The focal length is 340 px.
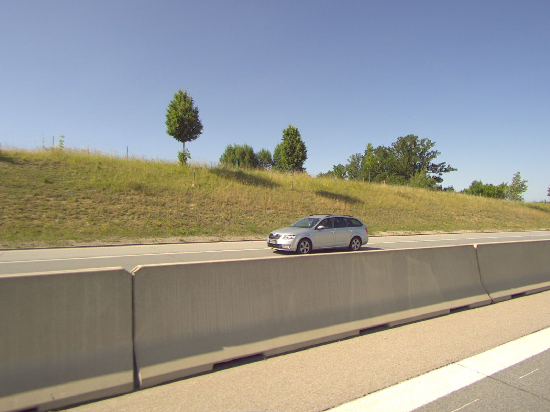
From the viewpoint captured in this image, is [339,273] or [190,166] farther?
[190,166]

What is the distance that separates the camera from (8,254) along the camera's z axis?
34.9 feet

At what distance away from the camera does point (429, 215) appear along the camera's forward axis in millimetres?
34563

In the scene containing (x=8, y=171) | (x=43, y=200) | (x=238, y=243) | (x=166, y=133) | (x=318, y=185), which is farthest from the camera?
(x=318, y=185)

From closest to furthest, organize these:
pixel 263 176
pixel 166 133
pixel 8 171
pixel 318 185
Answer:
pixel 8 171
pixel 166 133
pixel 263 176
pixel 318 185

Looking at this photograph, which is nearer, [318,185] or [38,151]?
[38,151]

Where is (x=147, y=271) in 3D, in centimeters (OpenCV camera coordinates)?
(-319, 158, 830)

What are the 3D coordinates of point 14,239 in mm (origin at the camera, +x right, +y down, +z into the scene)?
(-11000, 1352, 13782)

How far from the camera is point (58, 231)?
15678 mm

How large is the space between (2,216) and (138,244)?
765cm

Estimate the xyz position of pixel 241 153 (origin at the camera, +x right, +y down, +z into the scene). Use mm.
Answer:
(-5388, -7930, 53085)

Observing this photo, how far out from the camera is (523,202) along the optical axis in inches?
2162

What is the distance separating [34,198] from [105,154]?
971 centimetres

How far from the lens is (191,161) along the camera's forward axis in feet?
98.7

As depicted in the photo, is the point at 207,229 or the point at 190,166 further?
the point at 190,166

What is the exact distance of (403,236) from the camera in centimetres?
2143

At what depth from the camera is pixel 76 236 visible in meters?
15.3

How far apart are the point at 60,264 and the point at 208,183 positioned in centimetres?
1752

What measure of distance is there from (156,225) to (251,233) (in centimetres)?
545

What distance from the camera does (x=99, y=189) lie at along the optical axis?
67.7ft

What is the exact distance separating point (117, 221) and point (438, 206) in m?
33.5

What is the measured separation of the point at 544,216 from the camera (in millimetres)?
50005

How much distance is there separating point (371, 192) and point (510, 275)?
98.9ft
